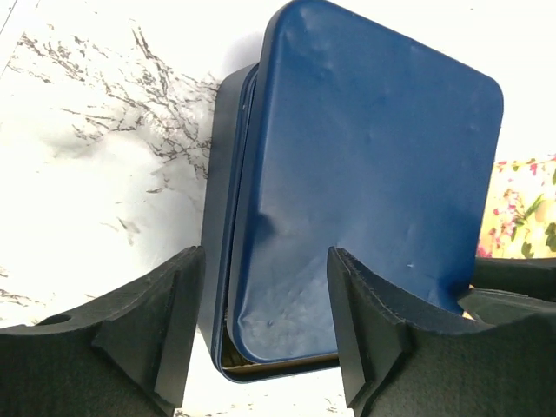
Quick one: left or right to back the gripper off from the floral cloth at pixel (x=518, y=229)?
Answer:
Left.
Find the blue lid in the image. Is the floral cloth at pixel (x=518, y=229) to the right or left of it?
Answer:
Right.
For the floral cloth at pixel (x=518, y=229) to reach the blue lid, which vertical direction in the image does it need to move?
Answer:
Up.
